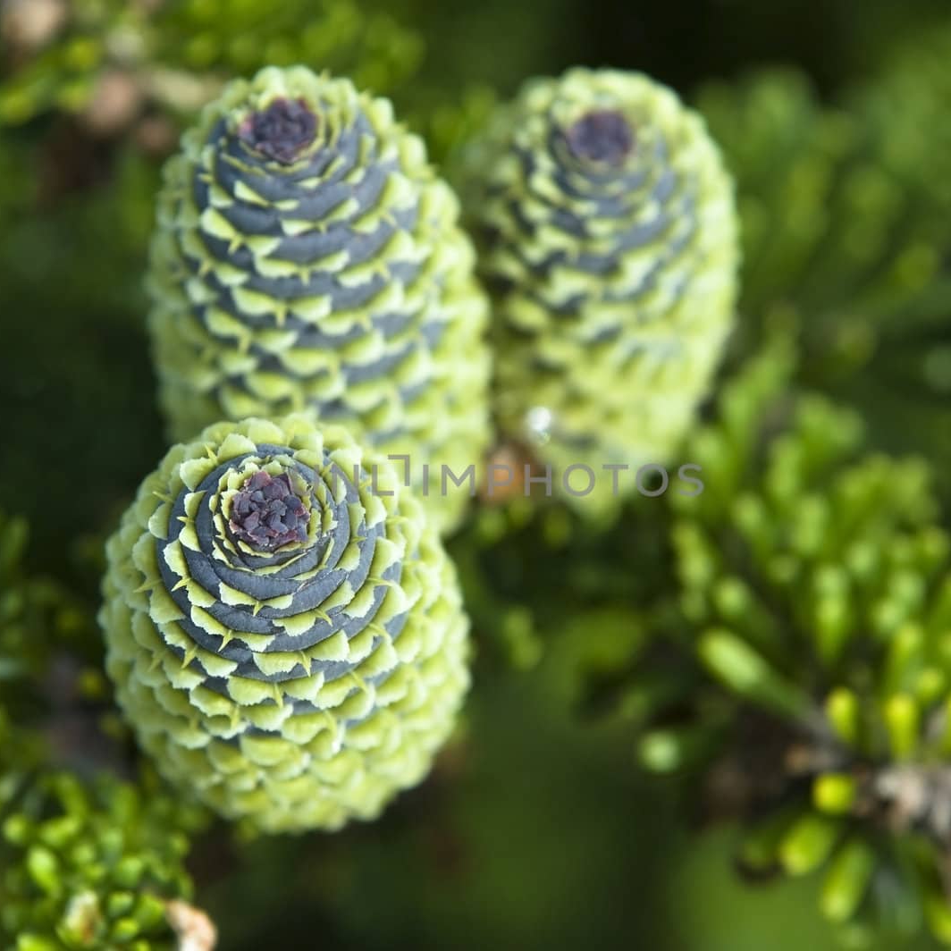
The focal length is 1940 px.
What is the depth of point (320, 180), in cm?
21.4
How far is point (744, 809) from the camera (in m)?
0.242
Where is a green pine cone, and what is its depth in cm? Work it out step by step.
Location: (320, 278)
Edge pixels: (213, 102), (462, 505)
Apparent span = √((462 - 213)² + (505 - 102)²) = 474 px
Physical span ≈ 5.4 cm
Depth = focal length · physical span / apparent span = 1940 · 5.4 / 474 = 22.1 cm
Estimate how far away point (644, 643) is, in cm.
25.6
